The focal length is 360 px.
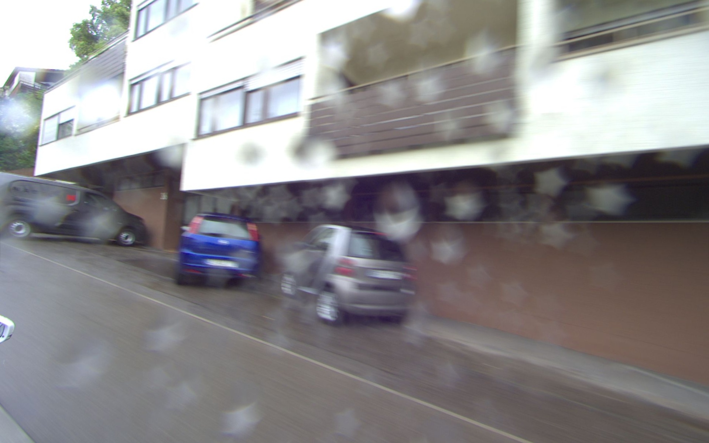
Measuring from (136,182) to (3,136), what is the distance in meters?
10.8

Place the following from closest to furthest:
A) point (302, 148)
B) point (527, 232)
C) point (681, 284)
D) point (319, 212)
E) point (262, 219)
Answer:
point (681, 284)
point (527, 232)
point (302, 148)
point (319, 212)
point (262, 219)

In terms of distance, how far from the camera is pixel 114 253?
1026cm

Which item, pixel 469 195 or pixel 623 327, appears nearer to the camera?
pixel 623 327

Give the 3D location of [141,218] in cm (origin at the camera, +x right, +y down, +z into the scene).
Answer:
(-786, -45, 1333)

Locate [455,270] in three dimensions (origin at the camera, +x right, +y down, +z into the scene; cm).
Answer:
(201, 75, 734)

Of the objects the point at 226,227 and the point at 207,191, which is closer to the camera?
the point at 226,227

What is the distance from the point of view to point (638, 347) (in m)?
5.60

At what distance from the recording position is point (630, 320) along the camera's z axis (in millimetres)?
5695

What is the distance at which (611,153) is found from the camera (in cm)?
462

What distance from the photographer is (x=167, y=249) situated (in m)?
13.9

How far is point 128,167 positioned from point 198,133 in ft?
20.5

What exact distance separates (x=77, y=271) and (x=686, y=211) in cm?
1038

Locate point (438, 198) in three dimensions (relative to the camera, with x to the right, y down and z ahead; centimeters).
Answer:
(174, -67, 770)

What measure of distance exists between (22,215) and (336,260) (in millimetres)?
10610

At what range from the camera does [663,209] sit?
5.71 m

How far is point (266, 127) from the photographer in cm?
833

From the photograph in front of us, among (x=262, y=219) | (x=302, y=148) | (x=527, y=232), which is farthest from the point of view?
(x=262, y=219)

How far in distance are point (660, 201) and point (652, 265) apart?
989mm

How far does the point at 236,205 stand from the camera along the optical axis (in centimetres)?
1141

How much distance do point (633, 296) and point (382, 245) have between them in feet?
13.1

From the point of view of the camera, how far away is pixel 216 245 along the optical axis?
7038 mm

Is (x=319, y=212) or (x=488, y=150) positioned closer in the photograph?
(x=488, y=150)
